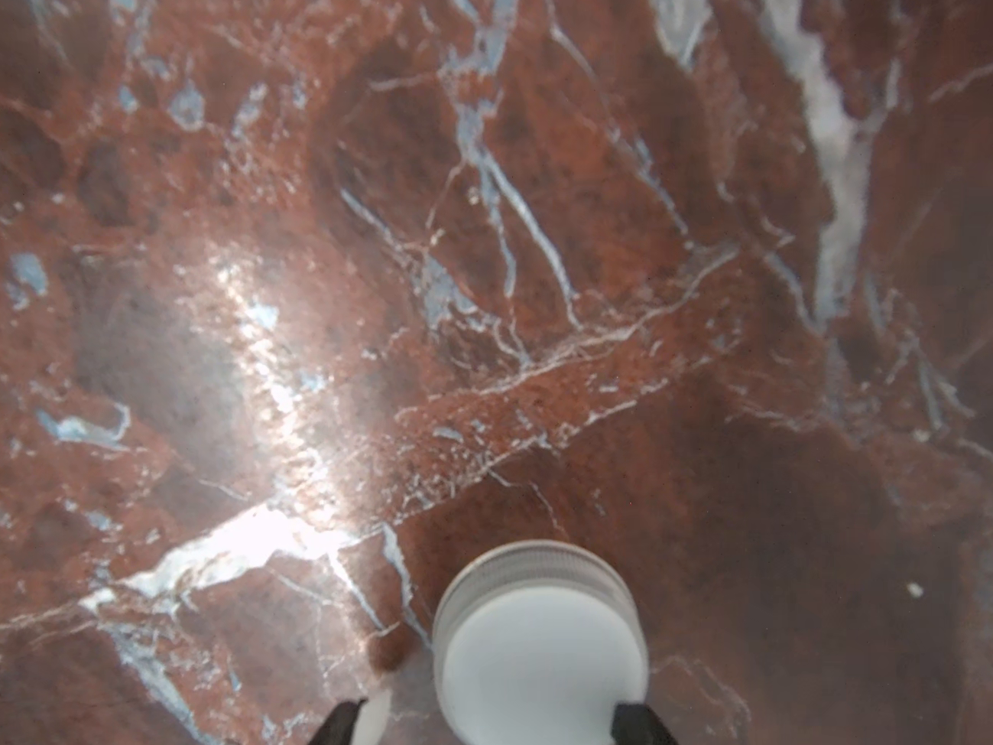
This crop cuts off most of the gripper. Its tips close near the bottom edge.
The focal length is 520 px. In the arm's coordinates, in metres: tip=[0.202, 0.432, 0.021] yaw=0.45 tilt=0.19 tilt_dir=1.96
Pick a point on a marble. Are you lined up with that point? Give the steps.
Marble: pixel (277, 284)
Going straight down, the gripper lands at: (490, 724)
Error right in the picture ~ -0.036 m
Error up in the picture ~ 0.073 m
Picture right, in the arm's axes = (cos(yaw), sin(yaw)) = (cos(0.45), sin(0.45)) = (0.900, 0.435)
Picture up, in the arm's axes = (-sin(yaw), cos(yaw)) = (-0.435, 0.900)
Move = error right * picture right + error up * picture up = -0.036 * (0.900, 0.435) + 0.073 * (-0.435, 0.900) = (-0.064, 0.050) m
New position = tip + move = (0.202, 0.432) + (-0.064, 0.050) = (0.138, 0.482) m
Length of the move = sqrt((-0.064)**2 + 0.050**2) = 0.081 m
Lined up (within 0.02 m)? 0.081 >= 0.02, so no
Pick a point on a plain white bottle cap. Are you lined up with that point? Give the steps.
Plain white bottle cap: pixel (537, 628)
Going straight down, the gripper lands at: (490, 724)
Error right in the picture ~ 0.007 m
Error up in the picture ~ 0.020 m
Picture right, in the arm's axes = (cos(yaw), sin(yaw)) = (cos(0.45), sin(0.45)) = (0.900, 0.435)
Picture up, in the arm's axes = (-sin(yaw), cos(yaw)) = (-0.435, 0.900)
Move = error right * picture right + error up * picture up = 0.007 * (0.900, 0.435) + 0.020 * (-0.435, 0.900) = (-0.002, 0.021) m
New position = tip + move = (0.202, 0.432) + (-0.002, 0.021) = (0.200, 0.453) m
Length of the move = sqrt((-0.002)**2 + 0.021**2) = 0.021 m
Lined up (within 0.02 m)? 0.021 >= 0.02, so no
